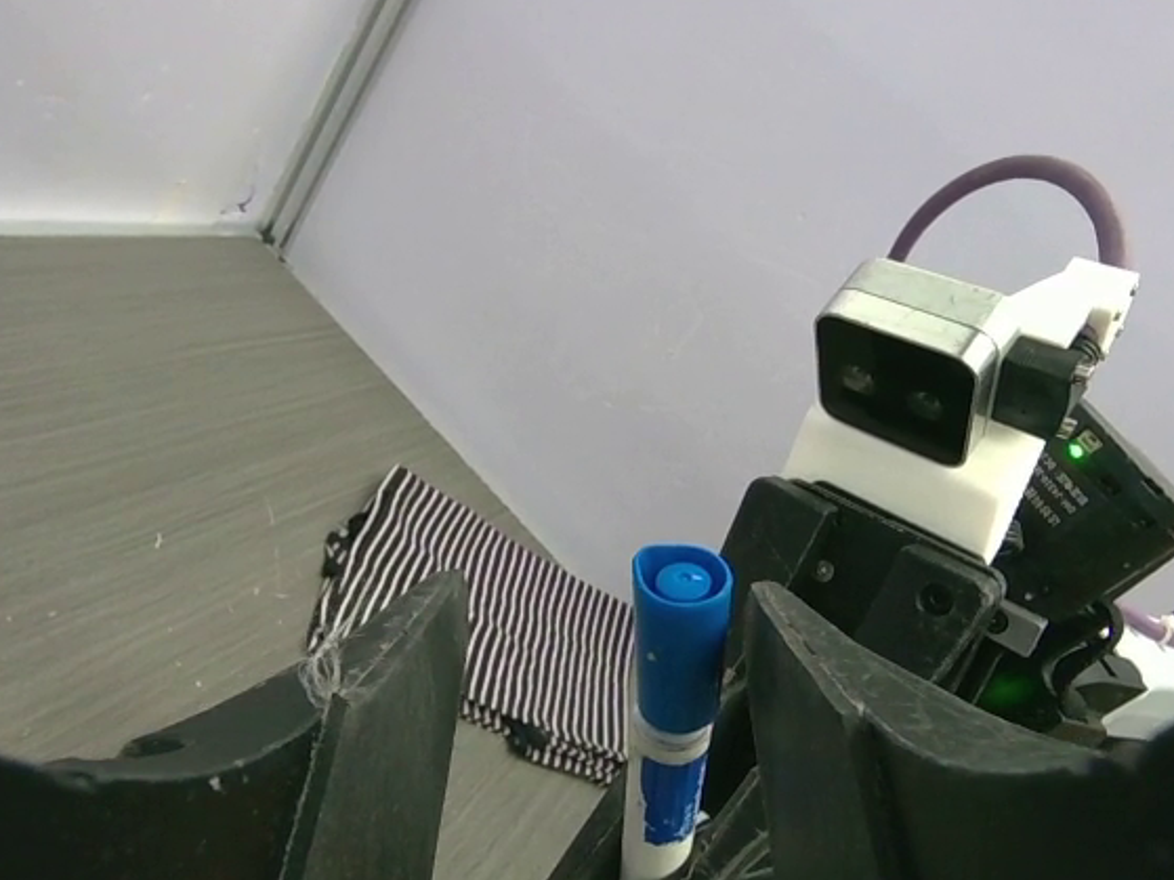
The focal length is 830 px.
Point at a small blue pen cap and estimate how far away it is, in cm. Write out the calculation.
Pixel: (681, 582)
Edges: (637, 639), (723, 639)
Apparent size = 723 − 637 = 86 px
Real size ≈ 1.4 cm
Distance = focal length × real size / apparent size = 830 × 1.4 / 86 = 13.5 cm
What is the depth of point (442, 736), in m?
0.127
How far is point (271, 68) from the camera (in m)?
0.766
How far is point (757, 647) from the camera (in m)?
0.135
